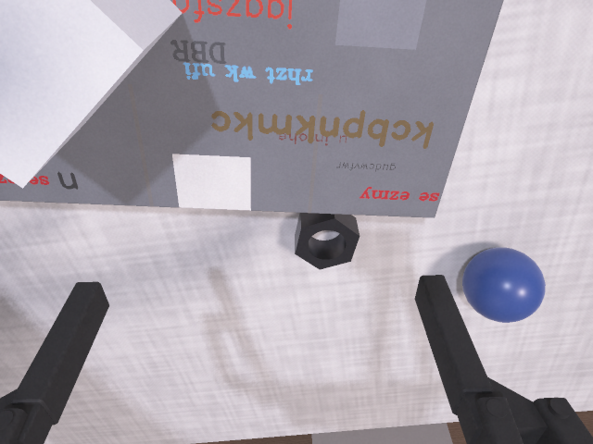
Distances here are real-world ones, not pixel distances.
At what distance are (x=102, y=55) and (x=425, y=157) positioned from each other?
12.2 centimetres

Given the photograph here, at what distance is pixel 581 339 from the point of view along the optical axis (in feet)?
1.005

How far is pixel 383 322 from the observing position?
0.293 metres

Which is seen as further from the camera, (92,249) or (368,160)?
(92,249)

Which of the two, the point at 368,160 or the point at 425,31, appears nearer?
the point at 425,31

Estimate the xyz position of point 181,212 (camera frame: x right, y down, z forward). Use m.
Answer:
(-0.065, -0.005, 0.234)

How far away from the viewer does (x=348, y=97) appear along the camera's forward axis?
156mm

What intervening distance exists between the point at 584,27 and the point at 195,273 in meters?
0.235

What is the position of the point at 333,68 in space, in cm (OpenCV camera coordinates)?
(1.3, -5.5, 14.9)

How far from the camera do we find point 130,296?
27.4 centimetres

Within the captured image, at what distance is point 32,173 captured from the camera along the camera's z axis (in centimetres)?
12.1

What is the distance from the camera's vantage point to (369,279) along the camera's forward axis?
26.8 centimetres

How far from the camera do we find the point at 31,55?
102 millimetres

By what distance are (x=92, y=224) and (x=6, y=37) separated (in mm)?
154

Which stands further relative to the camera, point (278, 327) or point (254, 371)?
point (254, 371)

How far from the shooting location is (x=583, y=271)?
0.871 feet

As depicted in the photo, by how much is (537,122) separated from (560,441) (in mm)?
159
